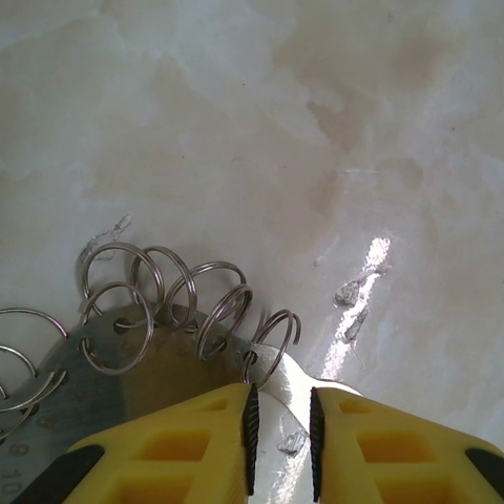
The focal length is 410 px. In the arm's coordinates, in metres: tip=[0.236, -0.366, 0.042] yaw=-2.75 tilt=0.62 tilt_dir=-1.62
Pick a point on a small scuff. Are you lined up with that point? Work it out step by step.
Small scuff: at (292, 443)
Going straight down, the gripper lands at: (258, 382)
Error right in the image: about 0.011 m
Error up in the image: about -0.019 m
Image right, in the arm's axes = (cos(yaw), sin(yaw)) = (cos(-2.75), sin(-2.75)) = (-0.924, -0.382)
Image up, in the arm's axes = (-sin(yaw), cos(yaw)) = (0.382, -0.924)
Move = error right * image right + error up * image up = 0.011 * (-0.924, -0.382) + (-0.019) * (0.382, -0.924) = (-0.017, 0.013) m
Target = tip + move = (0.236, -0.366) + (-0.017, 0.013) = (0.219, -0.353) m
Distance to move = sqrt((-0.017)^2 + 0.013^2) = 0.021 m
Lined up (within 0.02 m)? 0.021 >= 0.02, so no
